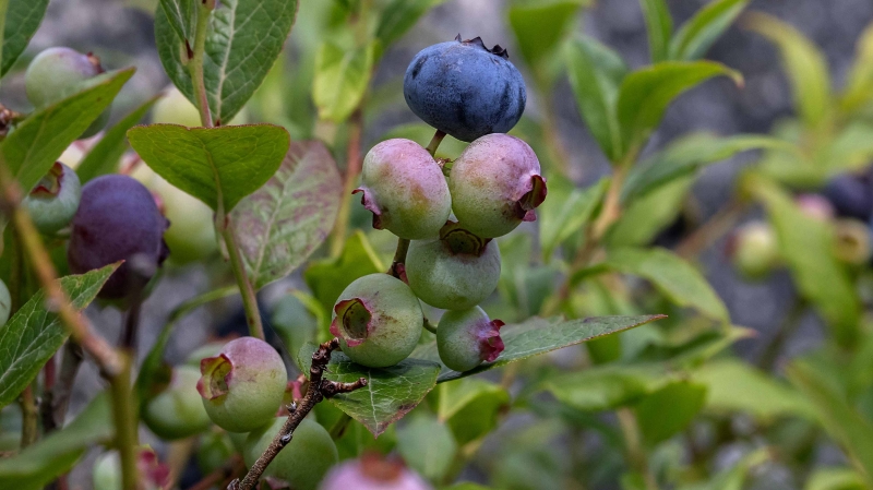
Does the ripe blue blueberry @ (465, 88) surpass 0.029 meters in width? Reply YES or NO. NO.
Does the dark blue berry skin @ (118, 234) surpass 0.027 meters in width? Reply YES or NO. NO.
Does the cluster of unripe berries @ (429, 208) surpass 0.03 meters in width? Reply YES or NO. NO.
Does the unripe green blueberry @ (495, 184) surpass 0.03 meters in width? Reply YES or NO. NO.
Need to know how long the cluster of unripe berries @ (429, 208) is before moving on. Roughly 3.4 centimeters at its longest.
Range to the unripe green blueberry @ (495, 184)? About 12.4 centimeters from the camera.
